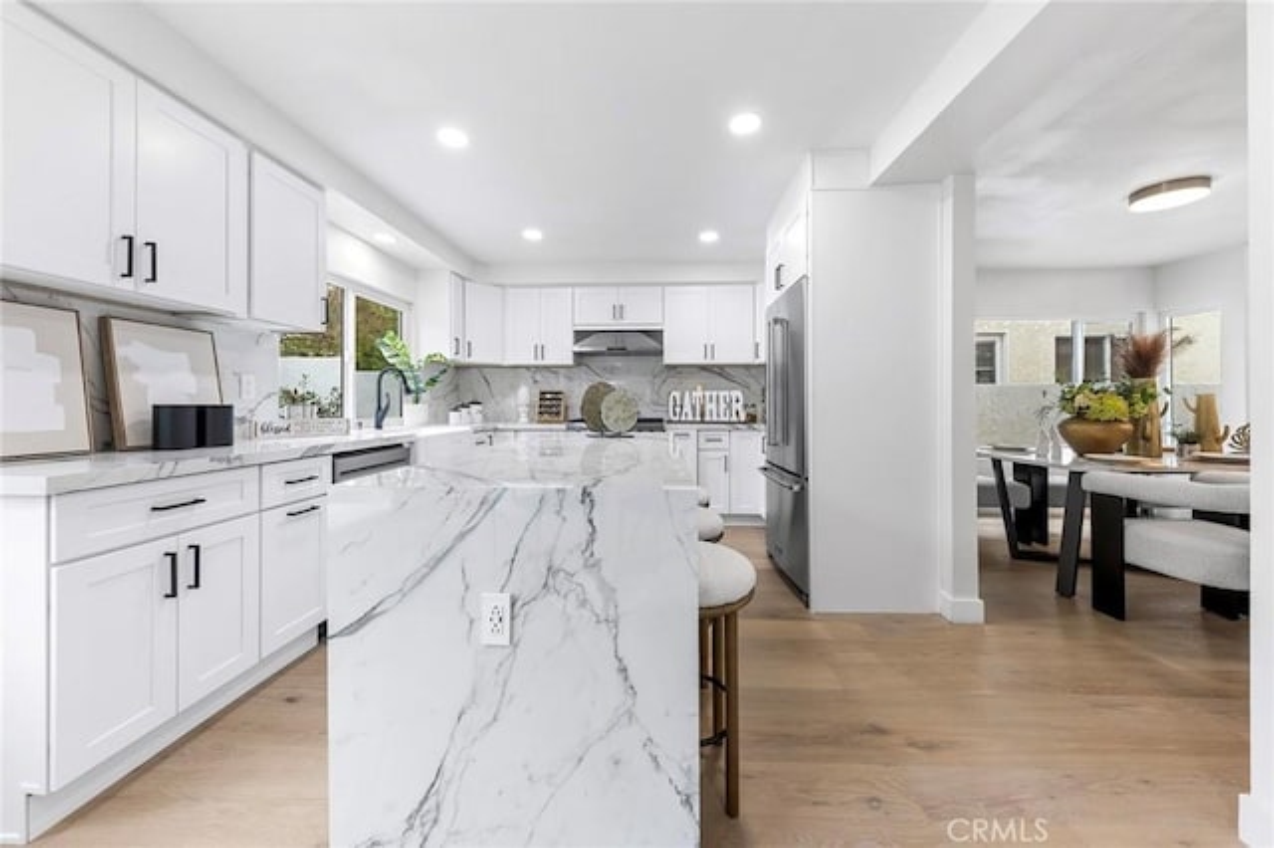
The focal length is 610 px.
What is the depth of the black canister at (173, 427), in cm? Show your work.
Edges: (151, 427), (199, 427)
Physical span ~ 18.2 cm
Span in the image = 199 - 151 = 48 px
Distance from the camera = focal length * physical span / span in the image = 610 * 18.2 / 48 = 231.3 cm
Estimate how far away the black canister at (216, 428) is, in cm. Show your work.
Edges: (216, 404), (216, 447)
Physical span ~ 17.7 cm
Span in the image = 447 - 404 = 43 px
Distance from the camera = focal length * physical span / span in the image = 610 * 17.7 / 43 = 251.1 cm
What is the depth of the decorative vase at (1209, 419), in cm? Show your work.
Edges: (1200, 392), (1217, 452)
Physical span ~ 39.7 cm
Span in the image = sqrt((1217 - 1200)**2 + (452 - 392)**2) = 62 px
Distance from the camera = focal length * physical span / span in the image = 610 * 39.7 / 62 = 390.6 cm
